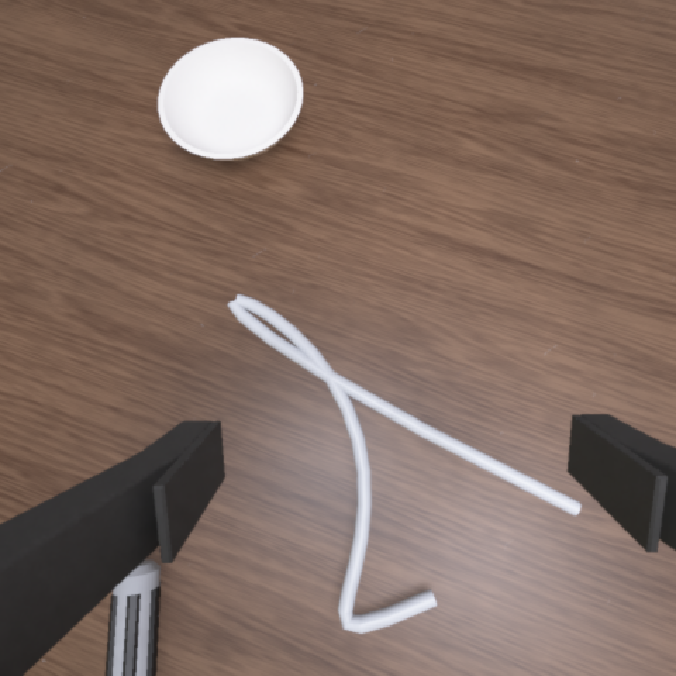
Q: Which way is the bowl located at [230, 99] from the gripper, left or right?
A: Left.
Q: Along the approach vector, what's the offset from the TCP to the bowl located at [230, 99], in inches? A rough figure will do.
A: 6 in.
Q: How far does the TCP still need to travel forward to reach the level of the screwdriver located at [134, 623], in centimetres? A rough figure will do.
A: 4 cm.
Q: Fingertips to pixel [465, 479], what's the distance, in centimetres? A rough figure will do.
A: 10 cm.
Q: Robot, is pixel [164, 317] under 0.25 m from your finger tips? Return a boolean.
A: True
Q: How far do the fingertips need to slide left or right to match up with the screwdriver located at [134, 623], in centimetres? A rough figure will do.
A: Left: 10 cm.
